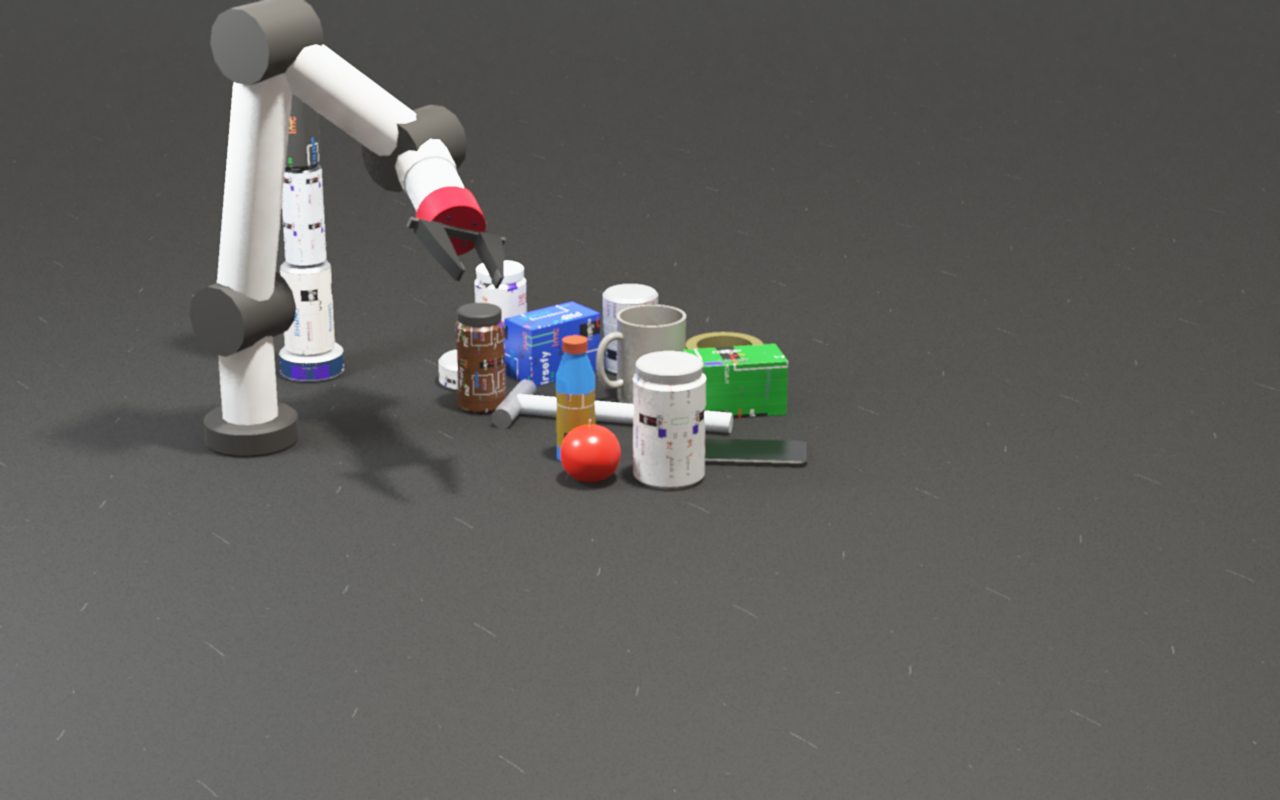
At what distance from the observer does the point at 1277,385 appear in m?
2.932

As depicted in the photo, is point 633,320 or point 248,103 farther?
point 633,320

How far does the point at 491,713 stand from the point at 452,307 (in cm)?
123.7

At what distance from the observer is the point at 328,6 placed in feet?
17.940

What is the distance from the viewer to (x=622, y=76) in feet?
15.465

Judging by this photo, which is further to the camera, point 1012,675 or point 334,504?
point 334,504

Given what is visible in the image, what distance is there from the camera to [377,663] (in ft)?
7.193

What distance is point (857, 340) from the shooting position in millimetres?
3105

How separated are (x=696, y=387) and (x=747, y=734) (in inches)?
23.89

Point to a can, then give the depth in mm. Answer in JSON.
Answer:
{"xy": [304, 217], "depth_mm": 2877}

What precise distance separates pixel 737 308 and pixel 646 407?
69.7 cm

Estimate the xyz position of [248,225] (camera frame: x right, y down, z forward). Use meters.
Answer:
(-0.465, -0.207, 2.603)

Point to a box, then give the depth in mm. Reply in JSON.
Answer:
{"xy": [744, 380], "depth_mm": 2804}

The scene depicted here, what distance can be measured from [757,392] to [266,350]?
0.624 metres

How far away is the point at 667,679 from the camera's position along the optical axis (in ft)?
7.087

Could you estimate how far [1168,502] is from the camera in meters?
2.567

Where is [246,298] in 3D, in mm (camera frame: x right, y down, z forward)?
(-475, -122, 2642)

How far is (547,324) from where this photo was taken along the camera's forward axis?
2.920m

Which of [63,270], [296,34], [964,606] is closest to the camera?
[964,606]
